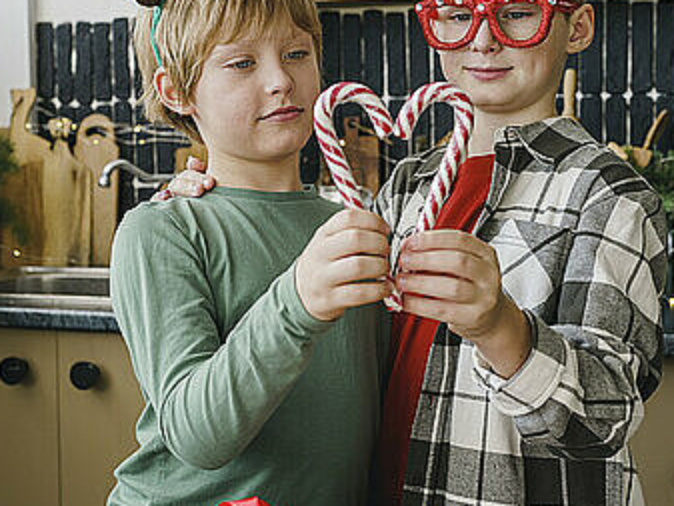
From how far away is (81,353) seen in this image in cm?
238

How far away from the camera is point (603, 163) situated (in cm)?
113

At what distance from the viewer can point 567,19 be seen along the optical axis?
1.19 m

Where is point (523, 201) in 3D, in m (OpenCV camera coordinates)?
(0.18, -0.05, 1.16)

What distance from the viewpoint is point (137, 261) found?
39.8 inches

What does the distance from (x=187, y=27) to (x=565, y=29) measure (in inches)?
15.2

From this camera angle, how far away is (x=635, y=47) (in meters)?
2.65

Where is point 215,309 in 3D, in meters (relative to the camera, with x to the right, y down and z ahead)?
(-0.10, 0.05, 1.02)

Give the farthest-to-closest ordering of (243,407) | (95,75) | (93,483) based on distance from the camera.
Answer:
1. (95,75)
2. (93,483)
3. (243,407)

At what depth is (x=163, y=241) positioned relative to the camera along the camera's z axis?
3.35 ft

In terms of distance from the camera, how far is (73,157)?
2938mm

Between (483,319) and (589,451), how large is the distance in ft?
0.69

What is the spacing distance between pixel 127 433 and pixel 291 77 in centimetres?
148

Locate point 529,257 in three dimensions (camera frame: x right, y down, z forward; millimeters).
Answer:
(179, 4, 1124)

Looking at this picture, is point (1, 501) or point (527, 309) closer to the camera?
point (527, 309)

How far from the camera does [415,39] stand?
2810 millimetres

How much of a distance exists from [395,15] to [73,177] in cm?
87

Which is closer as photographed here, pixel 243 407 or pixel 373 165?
pixel 243 407

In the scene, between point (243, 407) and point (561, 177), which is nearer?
point (243, 407)

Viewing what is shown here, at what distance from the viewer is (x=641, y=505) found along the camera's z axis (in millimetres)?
1198

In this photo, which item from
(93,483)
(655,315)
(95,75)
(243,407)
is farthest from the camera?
(95,75)

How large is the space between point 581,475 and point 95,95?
215cm

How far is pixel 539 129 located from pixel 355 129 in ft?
5.47
